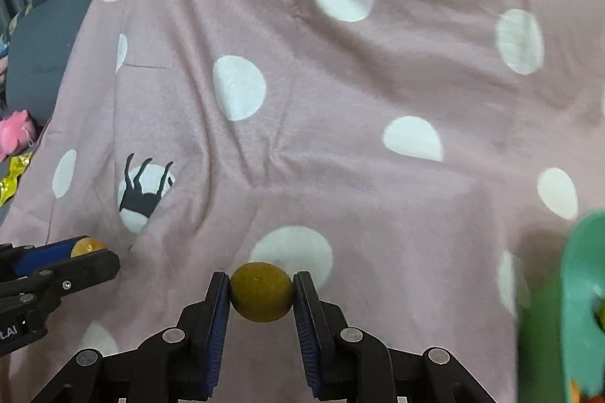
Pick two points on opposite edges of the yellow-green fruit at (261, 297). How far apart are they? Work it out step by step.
Physical span: about 2.5 cm
Edges: (261, 262), (261, 322)
Apparent span = 322 - 262 = 60 px
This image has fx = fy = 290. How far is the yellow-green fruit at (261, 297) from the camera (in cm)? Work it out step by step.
Distance = focal length * physical span / apparent span = 290 * 2.5 / 60 = 12.1 cm
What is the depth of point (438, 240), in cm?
20.7
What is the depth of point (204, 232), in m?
0.269
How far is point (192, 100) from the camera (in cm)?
28.7
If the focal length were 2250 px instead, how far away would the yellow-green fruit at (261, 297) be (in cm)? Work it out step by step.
Distance = focal length * physical span / apparent span = 2250 * 2.5 / 60 = 93.8 cm
